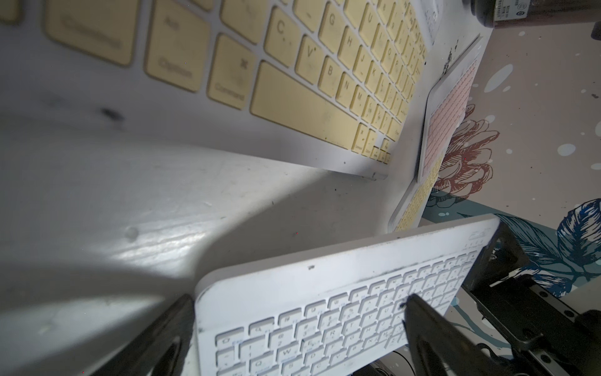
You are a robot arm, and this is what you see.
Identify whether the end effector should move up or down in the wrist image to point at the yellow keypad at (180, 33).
up
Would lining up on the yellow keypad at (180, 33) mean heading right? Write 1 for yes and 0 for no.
0
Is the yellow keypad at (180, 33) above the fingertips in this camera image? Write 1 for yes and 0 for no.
1
